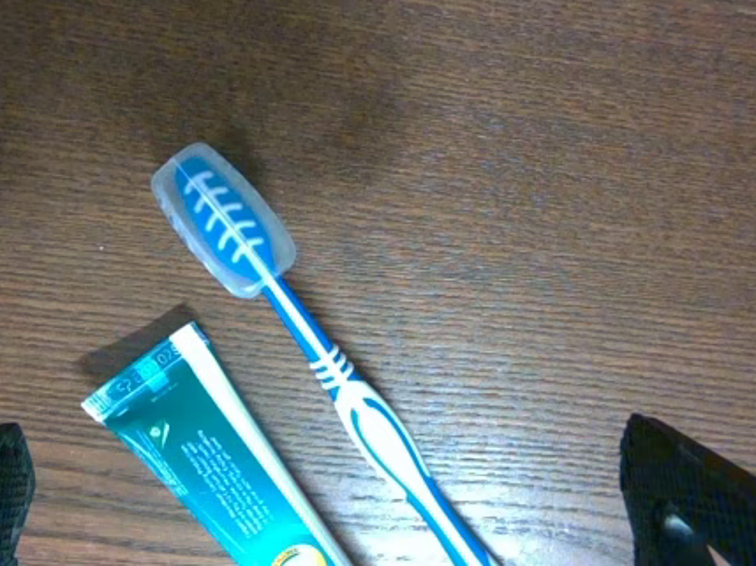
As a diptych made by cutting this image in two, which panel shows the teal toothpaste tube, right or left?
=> left
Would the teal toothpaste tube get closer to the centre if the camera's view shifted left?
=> yes
